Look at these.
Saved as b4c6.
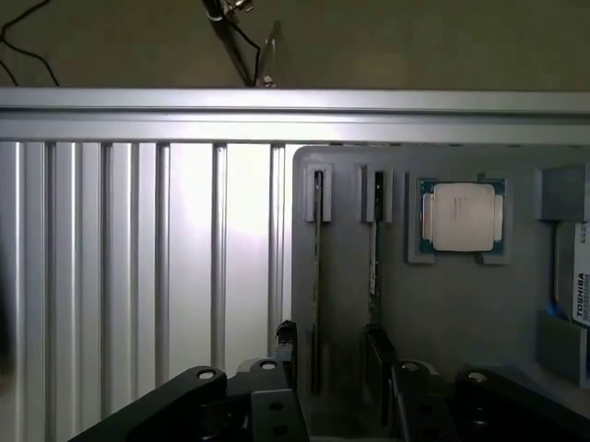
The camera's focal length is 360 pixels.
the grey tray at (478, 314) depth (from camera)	23.6cm.
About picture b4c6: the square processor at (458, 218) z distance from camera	22.2cm.
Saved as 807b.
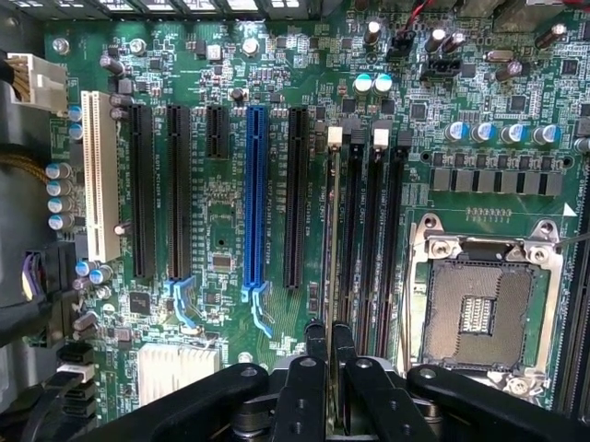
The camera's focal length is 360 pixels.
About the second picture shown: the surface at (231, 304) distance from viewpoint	20.0cm.
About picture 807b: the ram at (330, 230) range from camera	18.6cm.
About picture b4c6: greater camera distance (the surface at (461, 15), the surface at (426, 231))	The surface at (461, 15).
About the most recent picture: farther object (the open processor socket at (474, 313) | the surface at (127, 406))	The surface at (127, 406).
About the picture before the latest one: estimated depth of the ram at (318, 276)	23.2cm.
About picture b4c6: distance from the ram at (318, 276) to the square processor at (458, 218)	9.4cm.
